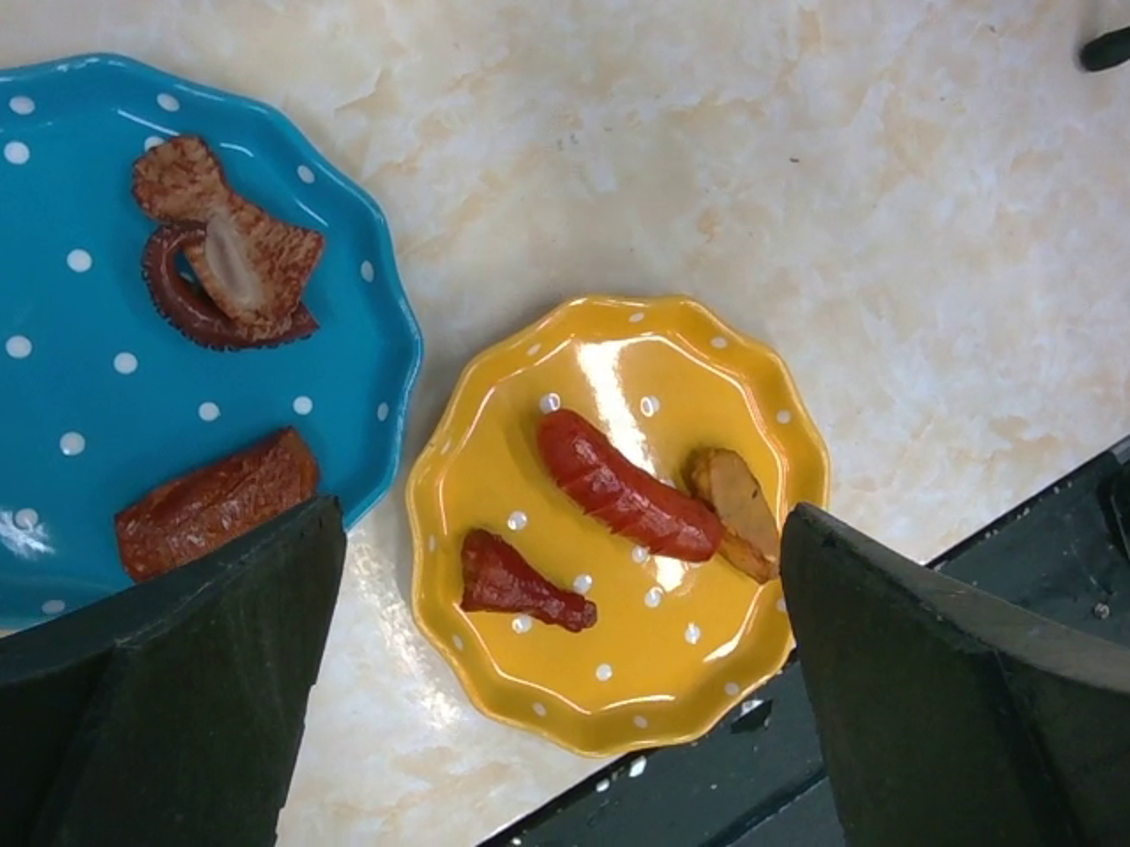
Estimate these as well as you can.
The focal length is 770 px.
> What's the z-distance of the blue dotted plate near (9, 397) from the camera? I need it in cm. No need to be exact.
26cm
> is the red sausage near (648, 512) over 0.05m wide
no
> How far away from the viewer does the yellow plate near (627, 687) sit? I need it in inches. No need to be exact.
13in
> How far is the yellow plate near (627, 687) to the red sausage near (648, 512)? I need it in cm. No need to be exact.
9cm
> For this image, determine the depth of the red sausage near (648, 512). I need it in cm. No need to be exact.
31cm
